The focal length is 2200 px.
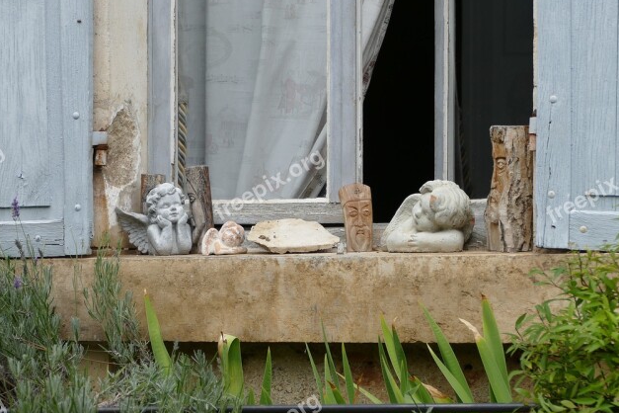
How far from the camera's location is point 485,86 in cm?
1131

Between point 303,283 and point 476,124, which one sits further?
point 476,124

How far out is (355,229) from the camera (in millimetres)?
8439

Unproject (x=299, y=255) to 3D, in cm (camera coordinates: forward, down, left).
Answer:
(809, 18, 4)

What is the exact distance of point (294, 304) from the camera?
8014 mm

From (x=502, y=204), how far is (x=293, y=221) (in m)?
0.93

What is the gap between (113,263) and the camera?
799 centimetres

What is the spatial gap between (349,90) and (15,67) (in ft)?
4.45

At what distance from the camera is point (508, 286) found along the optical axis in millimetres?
7680

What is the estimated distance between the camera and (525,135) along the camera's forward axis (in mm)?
8134

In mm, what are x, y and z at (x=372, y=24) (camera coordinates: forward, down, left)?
(9062, -750, -260)

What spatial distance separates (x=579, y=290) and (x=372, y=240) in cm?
312

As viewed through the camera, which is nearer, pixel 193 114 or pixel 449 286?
pixel 449 286

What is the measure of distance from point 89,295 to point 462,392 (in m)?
1.75

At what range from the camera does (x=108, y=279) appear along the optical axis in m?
7.87

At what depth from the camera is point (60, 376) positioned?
6.12 meters

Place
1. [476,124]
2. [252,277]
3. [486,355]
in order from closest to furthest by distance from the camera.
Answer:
1. [486,355]
2. [252,277]
3. [476,124]

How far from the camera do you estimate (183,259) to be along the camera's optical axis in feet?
27.0

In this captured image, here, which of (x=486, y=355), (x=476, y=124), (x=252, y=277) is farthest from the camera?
(x=476, y=124)

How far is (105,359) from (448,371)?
1.88 metres

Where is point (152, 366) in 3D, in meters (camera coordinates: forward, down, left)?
(6.92, 0.50, 0.49)

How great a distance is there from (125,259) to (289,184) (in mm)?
1088

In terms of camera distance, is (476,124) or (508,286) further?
(476,124)
